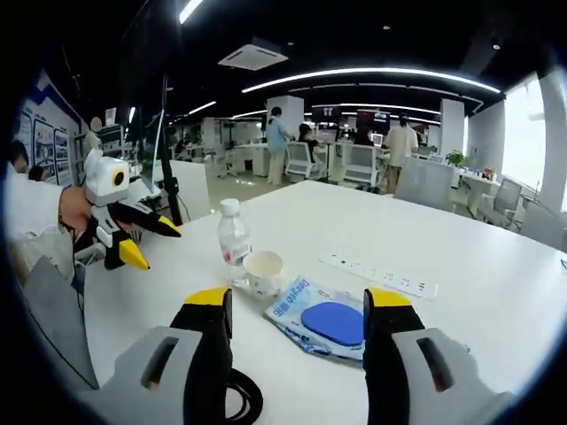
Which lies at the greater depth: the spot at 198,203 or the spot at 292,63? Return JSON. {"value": "spot at 292,63"}
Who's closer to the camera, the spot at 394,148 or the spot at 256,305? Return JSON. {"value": "spot at 256,305"}
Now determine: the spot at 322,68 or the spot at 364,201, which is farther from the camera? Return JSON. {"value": "spot at 322,68"}
